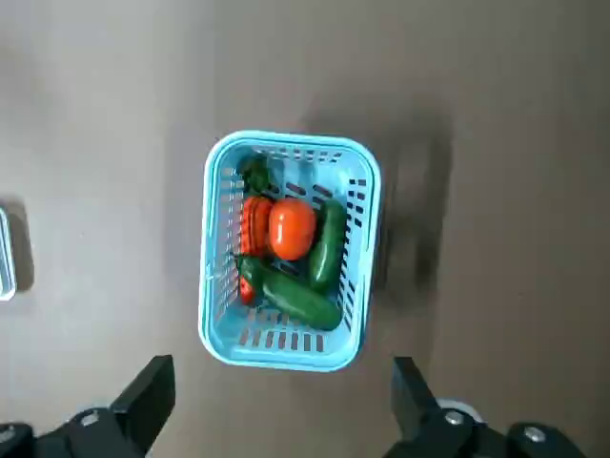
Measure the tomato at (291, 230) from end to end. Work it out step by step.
Physical size ~ 8.7 cm
Opposite edges: (290, 261), (294, 199)
Size in pixels = sqrt((294 - 290)**2 + (261 - 199)**2) = 62 px
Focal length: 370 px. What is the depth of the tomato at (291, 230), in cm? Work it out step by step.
Distance = focal length * physical size / size in pixels = 370 * 8.7 / 62 = 51.9 cm
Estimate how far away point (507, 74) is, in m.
0.54
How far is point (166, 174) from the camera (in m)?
0.56
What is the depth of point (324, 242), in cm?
53.4
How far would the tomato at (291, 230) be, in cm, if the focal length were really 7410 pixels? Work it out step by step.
Distance = focal length * physical size / size in pixels = 7410 * 8.7 / 62 = 1039.8 cm
